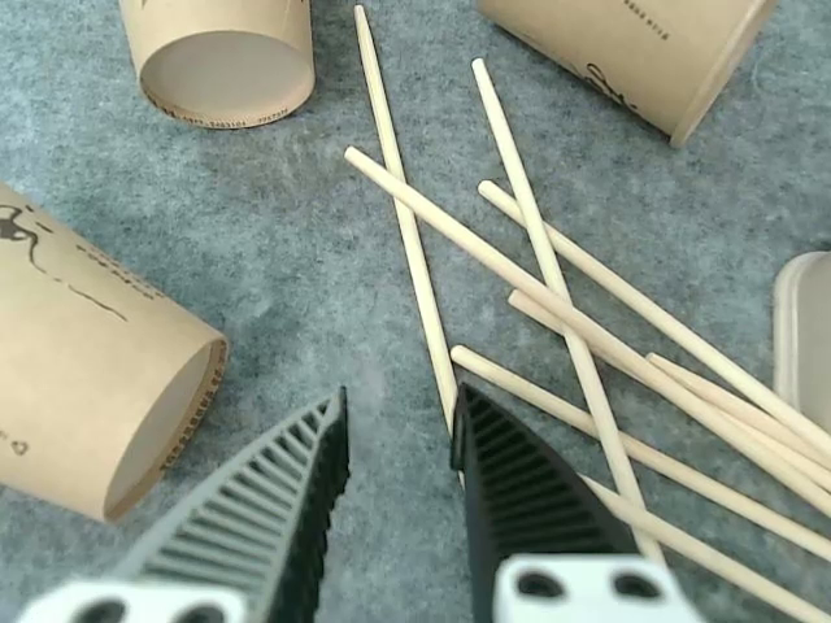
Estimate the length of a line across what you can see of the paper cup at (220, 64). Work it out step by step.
Actual size: about 5.1 cm
Opposite edges: (134, 64), (312, 64)
Size in pixels = 312 - 134 = 178 px
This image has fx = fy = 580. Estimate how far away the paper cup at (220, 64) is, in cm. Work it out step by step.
Distance = focal length * actual size / size in pixels = 580 * 5.1 / 178 = 16.6 cm
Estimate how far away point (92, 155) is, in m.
0.204
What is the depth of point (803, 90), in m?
0.209
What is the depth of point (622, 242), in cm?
19.2
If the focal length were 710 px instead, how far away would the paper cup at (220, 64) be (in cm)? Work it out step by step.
Distance = focal length * actual size / size in pixels = 710 * 5.1 / 178 = 20.3 cm
